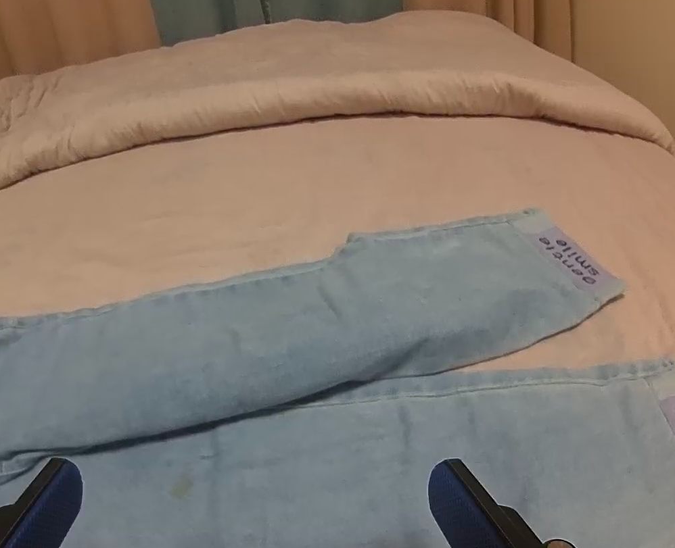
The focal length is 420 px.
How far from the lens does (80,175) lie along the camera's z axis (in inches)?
23.55

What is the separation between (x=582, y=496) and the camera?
191 mm

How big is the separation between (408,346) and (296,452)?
0.310 feet

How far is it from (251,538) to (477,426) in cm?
14.8

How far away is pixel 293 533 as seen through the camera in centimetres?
19.0

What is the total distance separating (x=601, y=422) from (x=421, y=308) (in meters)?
0.151

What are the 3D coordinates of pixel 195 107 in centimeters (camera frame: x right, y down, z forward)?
(-21.8, -28.2, 62.5)

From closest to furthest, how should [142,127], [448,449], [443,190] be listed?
1. [448,449]
2. [443,190]
3. [142,127]

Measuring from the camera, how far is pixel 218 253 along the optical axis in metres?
0.387

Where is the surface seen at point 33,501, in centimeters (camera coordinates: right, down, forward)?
(-6.8, 5.0, 6.6)

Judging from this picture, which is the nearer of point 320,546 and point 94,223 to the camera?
point 320,546

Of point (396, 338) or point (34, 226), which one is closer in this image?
point (396, 338)

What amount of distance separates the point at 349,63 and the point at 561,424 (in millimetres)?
712

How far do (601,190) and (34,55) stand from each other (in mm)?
1648

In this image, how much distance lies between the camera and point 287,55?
2.814ft

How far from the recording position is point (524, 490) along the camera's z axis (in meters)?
0.200

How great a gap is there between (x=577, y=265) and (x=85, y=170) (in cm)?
71.7

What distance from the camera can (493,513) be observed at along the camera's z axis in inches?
3.09

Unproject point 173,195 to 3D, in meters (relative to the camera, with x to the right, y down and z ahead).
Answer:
(-0.201, -0.104, 0.494)

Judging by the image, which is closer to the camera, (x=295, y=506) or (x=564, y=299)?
(x=295, y=506)

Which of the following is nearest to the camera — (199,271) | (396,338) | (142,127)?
(396,338)

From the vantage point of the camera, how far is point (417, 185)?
47.1cm

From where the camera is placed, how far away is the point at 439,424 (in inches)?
9.40
